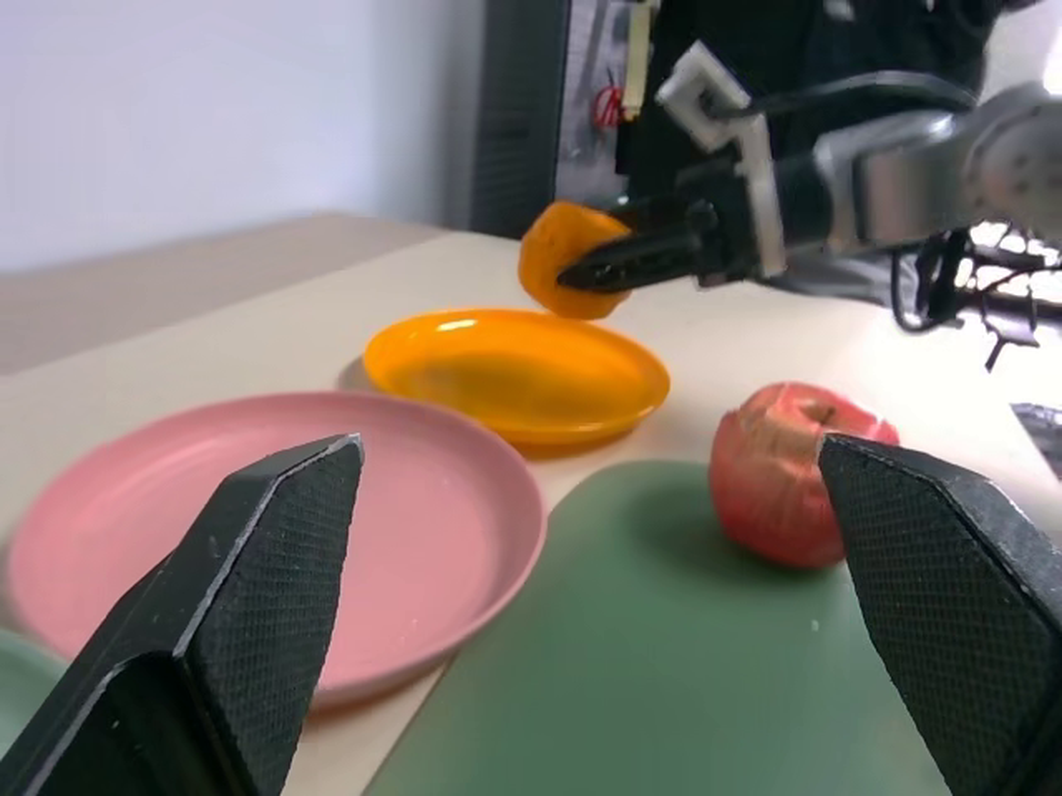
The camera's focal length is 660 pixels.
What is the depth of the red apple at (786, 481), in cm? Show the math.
Real size ~ 7.5 cm
Edges: (754, 550), (829, 391)
Size in the image = sqrt((829 - 754)**2 + (550 - 391)**2) = 176 px
Distance = focal length * real size / size in the image = 660 * 7.5 / 176 = 28.1 cm
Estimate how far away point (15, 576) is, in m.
0.212
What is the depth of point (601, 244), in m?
0.346
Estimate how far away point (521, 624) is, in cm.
23.7
